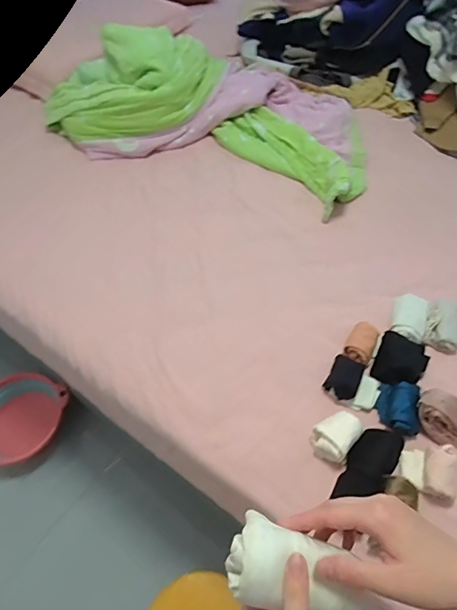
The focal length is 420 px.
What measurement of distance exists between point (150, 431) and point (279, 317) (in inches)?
12.95

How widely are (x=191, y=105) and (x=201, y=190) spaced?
0.882ft

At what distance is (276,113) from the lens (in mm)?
1232

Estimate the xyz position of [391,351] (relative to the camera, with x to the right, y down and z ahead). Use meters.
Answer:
(0.290, 0.083, 0.754)

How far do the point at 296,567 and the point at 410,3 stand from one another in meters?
1.764

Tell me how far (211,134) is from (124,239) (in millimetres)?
448

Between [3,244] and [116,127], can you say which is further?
[116,127]

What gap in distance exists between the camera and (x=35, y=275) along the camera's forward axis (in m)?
0.928

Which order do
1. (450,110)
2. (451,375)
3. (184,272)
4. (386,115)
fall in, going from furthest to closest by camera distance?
(386,115), (450,110), (184,272), (451,375)

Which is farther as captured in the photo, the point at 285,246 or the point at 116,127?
the point at 116,127

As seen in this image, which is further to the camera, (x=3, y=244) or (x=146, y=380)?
(x=3, y=244)

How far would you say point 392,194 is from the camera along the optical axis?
1.104 metres

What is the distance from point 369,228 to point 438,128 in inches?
16.58

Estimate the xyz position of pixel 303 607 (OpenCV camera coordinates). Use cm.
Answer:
(5.2, 21.0, 29.4)

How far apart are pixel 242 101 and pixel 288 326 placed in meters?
0.753

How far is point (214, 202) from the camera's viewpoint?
1.059 meters

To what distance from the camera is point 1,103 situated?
1.334 meters

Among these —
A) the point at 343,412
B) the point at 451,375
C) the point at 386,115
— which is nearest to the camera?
the point at 343,412

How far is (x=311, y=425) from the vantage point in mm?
716

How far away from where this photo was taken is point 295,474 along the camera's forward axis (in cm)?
67.4

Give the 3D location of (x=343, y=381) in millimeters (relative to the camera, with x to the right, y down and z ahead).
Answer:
(197, 132, 728)

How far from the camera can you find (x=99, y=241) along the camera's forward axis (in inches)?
39.66

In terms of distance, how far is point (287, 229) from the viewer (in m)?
1.011
